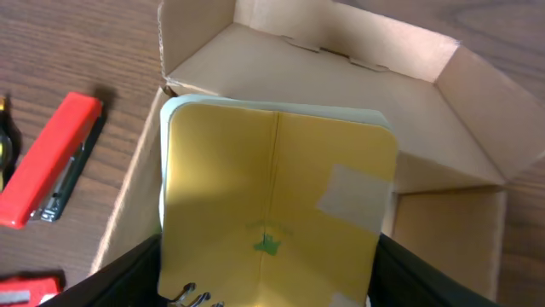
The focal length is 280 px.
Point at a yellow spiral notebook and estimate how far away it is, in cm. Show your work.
Pixel: (278, 169)
Endpoints: (163, 199), (385, 208)
Span in pixels = √((385 − 163)² + (208 − 199)²) = 222 px
Physical span ≈ 6.8 cm
Distance from the camera = focal length × physical span / span in pixels = 280 × 6.8 / 222 = 8.6 cm
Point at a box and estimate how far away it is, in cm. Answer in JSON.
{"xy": [298, 51], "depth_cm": 23.1}
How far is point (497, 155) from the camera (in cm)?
15.7
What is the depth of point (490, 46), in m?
0.279
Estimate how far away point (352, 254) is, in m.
0.087
